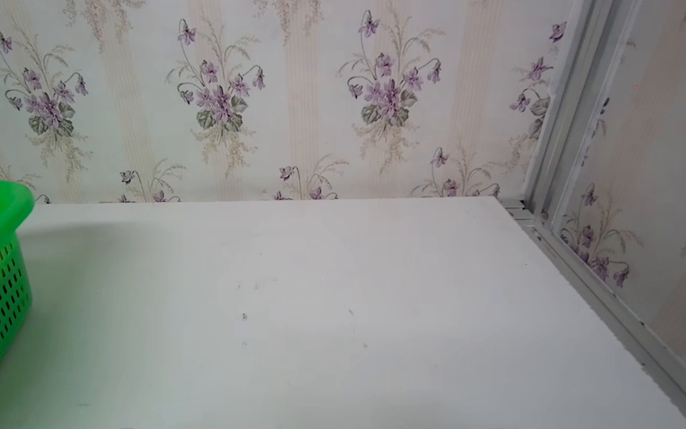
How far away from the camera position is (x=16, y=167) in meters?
0.471

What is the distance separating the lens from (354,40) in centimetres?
45.4

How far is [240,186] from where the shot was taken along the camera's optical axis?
20.05 inches

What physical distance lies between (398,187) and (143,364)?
15.47 inches

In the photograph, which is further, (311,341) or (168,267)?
(168,267)

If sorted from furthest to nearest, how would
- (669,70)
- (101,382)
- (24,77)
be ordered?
(24,77) → (669,70) → (101,382)

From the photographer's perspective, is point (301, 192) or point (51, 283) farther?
point (301, 192)

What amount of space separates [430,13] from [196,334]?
1.367ft

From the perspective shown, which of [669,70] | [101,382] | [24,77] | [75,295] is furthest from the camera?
[24,77]

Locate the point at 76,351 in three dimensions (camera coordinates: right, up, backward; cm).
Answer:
(-21.1, -10.0, -25.1)

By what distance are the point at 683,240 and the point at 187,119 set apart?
547 millimetres

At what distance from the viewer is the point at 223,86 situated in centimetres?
45.8

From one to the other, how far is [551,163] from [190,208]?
0.480m

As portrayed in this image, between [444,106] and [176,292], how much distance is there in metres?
0.391

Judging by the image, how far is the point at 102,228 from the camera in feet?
1.328

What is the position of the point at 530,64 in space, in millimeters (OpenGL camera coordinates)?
(225, 168, -480)

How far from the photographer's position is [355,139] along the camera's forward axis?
1.641 ft

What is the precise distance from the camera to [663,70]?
39.2cm

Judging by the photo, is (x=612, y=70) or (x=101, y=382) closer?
(x=101, y=382)

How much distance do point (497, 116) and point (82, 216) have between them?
555 millimetres

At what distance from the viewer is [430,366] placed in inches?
10.11

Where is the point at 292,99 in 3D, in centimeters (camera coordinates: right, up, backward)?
(-6.9, 13.8, -47.2)

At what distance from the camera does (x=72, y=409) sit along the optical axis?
210mm
